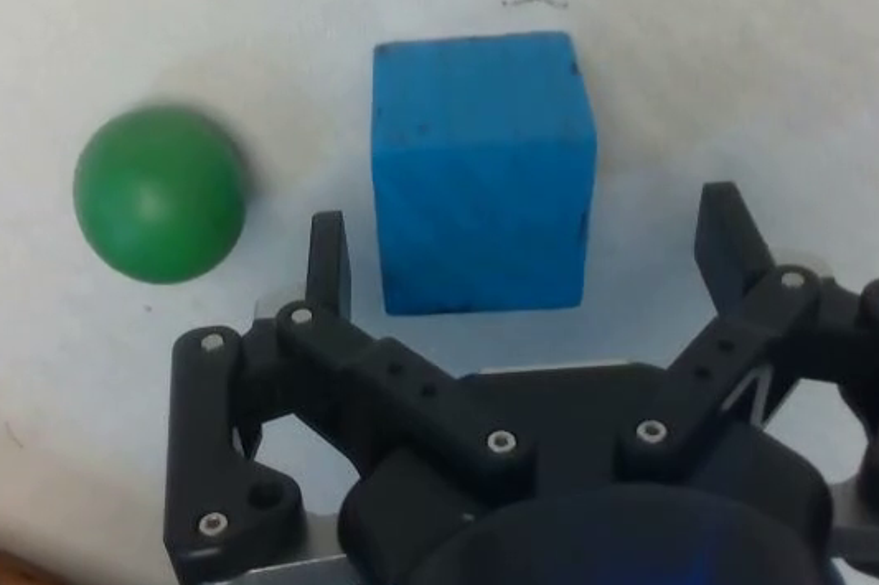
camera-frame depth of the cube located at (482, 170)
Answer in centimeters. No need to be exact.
about 22cm

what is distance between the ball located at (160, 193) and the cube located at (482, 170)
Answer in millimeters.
about 76mm

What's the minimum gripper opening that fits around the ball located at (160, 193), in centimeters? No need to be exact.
about 4cm

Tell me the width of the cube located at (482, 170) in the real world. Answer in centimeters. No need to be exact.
about 5cm

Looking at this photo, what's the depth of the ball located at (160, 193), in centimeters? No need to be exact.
about 24cm

